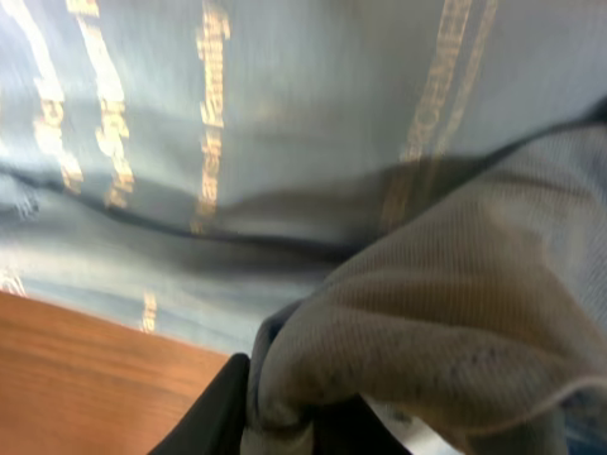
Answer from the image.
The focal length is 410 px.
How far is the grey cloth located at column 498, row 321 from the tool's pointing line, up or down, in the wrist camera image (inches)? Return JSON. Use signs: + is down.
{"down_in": -0.5}
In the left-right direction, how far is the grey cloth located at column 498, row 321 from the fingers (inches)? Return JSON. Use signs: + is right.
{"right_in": 2.0}
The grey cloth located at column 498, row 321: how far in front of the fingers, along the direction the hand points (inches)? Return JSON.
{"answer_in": 0.2}
